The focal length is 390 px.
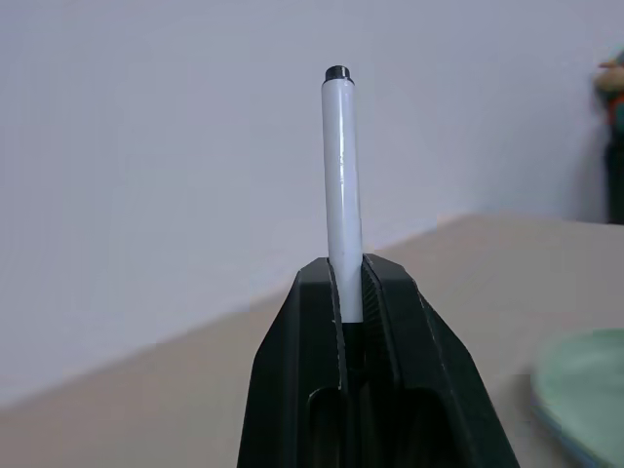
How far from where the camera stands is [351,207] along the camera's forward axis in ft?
0.308

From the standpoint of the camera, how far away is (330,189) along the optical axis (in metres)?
0.097

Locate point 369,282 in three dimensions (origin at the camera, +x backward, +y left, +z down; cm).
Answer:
(-7.9, -1.2, 0.9)

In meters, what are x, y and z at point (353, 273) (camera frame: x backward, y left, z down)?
(-0.088, -0.009, 0.008)

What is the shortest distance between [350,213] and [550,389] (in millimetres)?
296

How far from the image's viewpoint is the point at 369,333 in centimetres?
7.5

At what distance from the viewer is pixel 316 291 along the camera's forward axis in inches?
2.90

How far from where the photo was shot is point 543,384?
0.294m

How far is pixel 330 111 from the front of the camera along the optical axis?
101 millimetres

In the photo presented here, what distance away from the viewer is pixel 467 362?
0.200 feet

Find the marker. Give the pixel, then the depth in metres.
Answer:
(339, 185), 0.095 metres

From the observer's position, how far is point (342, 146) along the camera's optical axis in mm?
98
